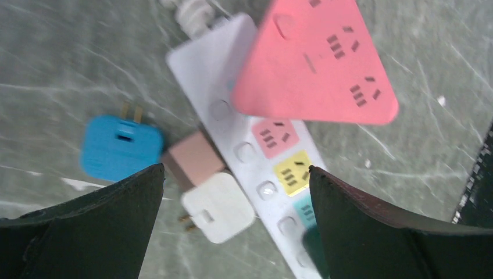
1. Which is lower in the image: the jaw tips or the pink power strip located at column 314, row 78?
The jaw tips
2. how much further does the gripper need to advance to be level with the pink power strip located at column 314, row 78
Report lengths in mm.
75 mm
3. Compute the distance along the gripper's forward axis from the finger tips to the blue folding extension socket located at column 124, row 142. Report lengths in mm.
56 mm
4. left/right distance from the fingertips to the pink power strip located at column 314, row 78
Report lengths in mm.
Right by 57 mm
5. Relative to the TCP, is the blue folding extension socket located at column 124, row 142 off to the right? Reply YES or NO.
NO
